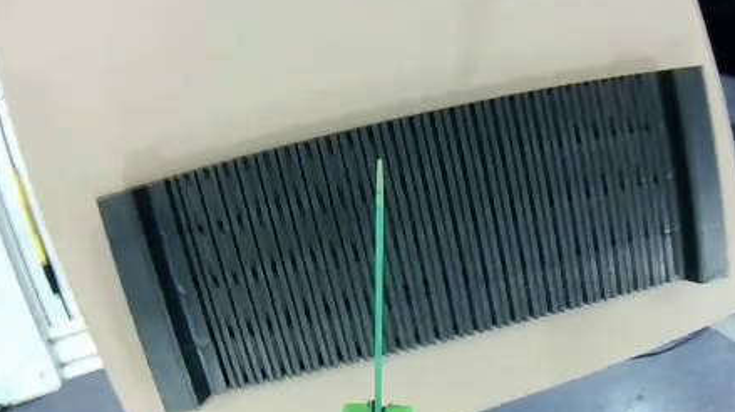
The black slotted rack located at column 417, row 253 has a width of 17.8 cm.
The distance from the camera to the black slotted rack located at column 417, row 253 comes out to 45.7 cm.
